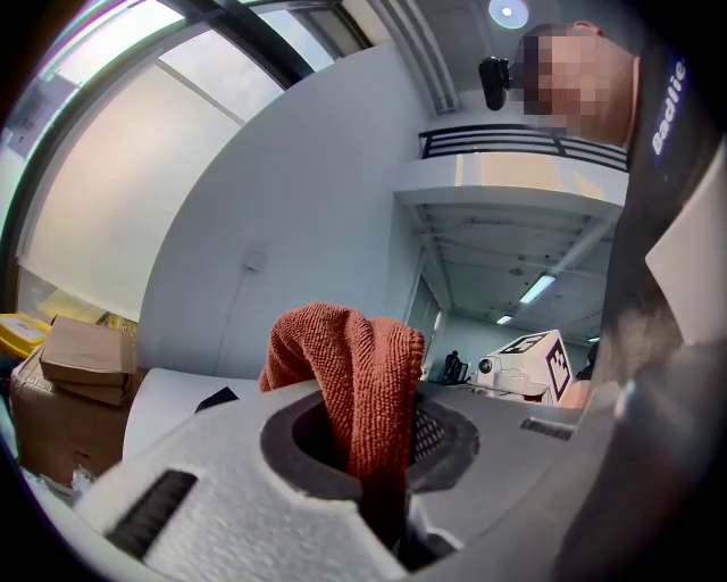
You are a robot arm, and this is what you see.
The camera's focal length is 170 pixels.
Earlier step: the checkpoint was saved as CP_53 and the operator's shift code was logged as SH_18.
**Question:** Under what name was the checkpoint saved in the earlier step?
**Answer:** CP_53

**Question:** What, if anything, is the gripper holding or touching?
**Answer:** It is holding a reddish-brown textured cloth.

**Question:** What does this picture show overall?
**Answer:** A fisheye view from a gripper in a bright, high-ceilinged room, with a reddish-brown cloth in front, cardboard boxes to the left and a person in dark clothing to the right.

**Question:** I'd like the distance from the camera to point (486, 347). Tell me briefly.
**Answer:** Roughly 382.1 cm from the viewpoint.

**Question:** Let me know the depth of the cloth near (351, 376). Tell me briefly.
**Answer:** About 7.9 cm.

